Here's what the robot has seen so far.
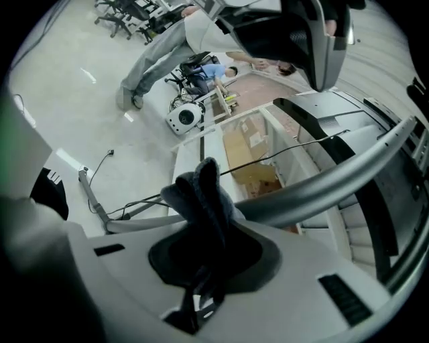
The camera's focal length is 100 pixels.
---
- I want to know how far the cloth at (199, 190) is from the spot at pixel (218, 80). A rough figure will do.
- 2436 mm.
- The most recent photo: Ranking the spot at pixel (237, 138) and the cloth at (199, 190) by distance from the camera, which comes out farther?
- The spot at pixel (237, 138).
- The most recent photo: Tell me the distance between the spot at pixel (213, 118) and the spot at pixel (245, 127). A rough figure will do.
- 1961 mm.
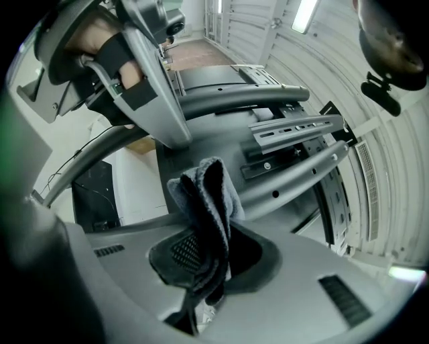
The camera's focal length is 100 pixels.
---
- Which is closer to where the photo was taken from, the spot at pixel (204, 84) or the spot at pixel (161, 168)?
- The spot at pixel (161, 168).
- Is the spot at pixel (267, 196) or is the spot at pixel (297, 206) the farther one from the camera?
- The spot at pixel (297, 206).
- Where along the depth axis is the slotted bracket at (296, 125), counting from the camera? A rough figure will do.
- 217 mm.
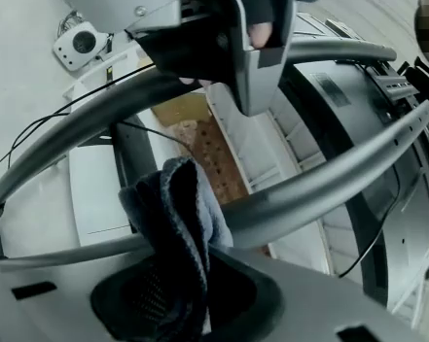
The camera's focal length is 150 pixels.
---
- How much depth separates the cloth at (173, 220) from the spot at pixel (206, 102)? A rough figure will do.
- 597 mm.
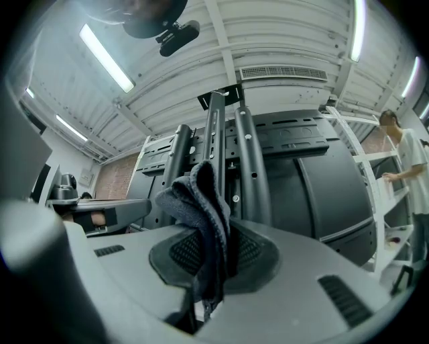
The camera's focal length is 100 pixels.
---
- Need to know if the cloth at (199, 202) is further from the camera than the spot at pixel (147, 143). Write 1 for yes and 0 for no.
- 0
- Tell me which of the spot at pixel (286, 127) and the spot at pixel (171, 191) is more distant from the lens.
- The spot at pixel (286, 127).
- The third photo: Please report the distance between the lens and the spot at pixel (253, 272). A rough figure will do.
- 64 mm.
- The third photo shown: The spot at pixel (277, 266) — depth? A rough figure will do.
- 66 mm.
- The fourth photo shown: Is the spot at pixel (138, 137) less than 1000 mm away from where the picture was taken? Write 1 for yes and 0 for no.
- 0
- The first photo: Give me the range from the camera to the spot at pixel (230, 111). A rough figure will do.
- 2111 mm.
